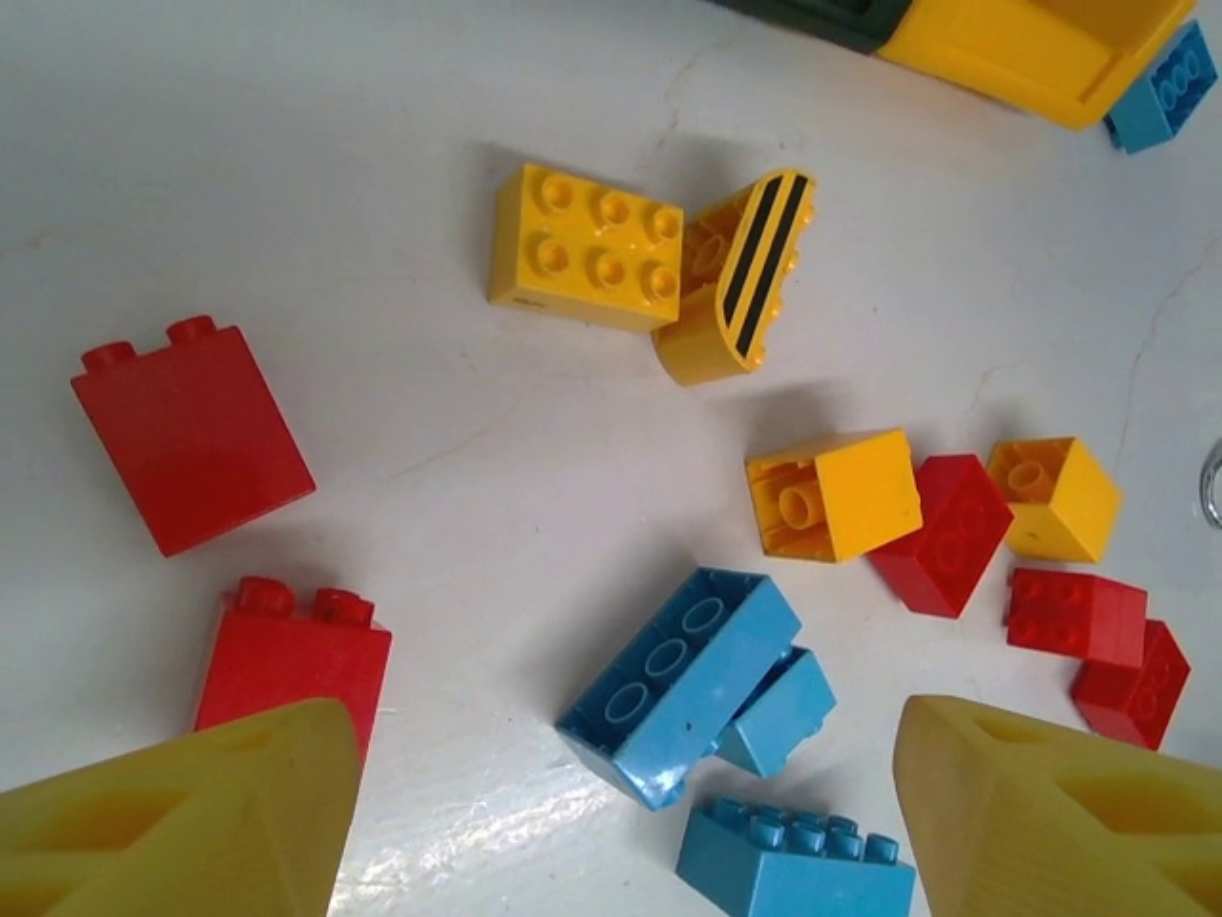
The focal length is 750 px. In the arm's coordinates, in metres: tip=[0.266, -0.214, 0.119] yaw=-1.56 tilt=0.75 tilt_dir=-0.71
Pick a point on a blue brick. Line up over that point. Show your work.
Blue brick: pixel (678, 679)
Where the gripper would land: (402, 636)
Offset right in the picture ≈ 0.060 m
Offset up in the picture ≈ -0.011 m
Picture right, in the arm's axes = (cos(yaw), sin(yaw)) = (cos(-1.56), sin(-1.56)) = (0.011, -1.000)
Picture up, in the arm's axes = (-sin(yaw), cos(yaw)) = (1.000, 0.011)
Move = offset right · picture right + offset up · picture up = 0.060 · (0.011, -1.000) + (-0.011) · (1.000, 0.011) = (-0.010, -0.060) m
New position = tip + move = (0.266, -0.214) + (-0.010, -0.060) = (0.256, -0.274) m
Distance to move = √((-0.010)² + (-0.060)²) = 0.061 m
Lined up before moving (within 0.02 m)? 0.061 ≥ 0.02, so no
